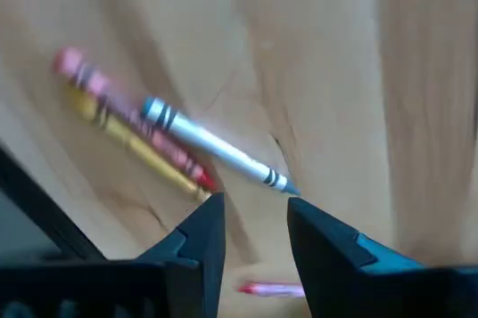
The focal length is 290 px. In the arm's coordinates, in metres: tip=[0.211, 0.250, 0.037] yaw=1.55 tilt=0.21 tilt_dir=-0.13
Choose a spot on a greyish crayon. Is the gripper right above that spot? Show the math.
Greyish crayon: pixel (214, 151)
Going straight down, the gripper lands at: (259, 146)
Error right in the image ≈ -0.022 m
Error up in the image ≈ -0.001 m
Image right, in the arm's axes = (cos(yaw), sin(yaw)) = (cos(1.55), sin(1.55)) = (0.021, 1.000)
Image up, in the arm's axes = (-sin(yaw), cos(yaw)) = (-1.000, 0.021)
Move = error right × image right + error up × image up = -0.022 × (0.021, 1.000) + (-0.001) × (-1.000, 0.021) = (0.001, -0.022) m
Target = tip + move = (0.211, 0.250) + (0.001, -0.022) = (0.212, 0.228) m
Length of the move = √(0.001² + (-0.022)²) = 0.022 m
Lined up (within 0.02 m)? 0.022 ≥ 0.02, so no
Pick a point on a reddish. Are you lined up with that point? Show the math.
Reddish: pixel (137, 123)
Going straight down, the gripper lands at: (259, 146)
Error right in the image ≈ -0.058 m
Error up in the image ≈ 0.014 m
Image right, in the arm's axes = (cos(yaw), sin(yaw)) = (cos(1.55), sin(1.55)) = (0.021, 1.000)
Image up, in the arm's axes = (-sin(yaw), cos(yaw)) = (-1.000, 0.021)
Move = error right × image right + error up × image up = -0.058 × (0.021, 1.000) + 0.014 × (-1.000, 0.021) = (-0.015, -0.058) m
Target = tip + move = (0.211, 0.250) + (-0.015, -0.058) = (0.196, 0.192) m
Length of the move = √((-0.015)² + (-0.058)²) = 0.060 m
Lined up (within 0.02 m)? 0.060 ≥ 0.02, so no
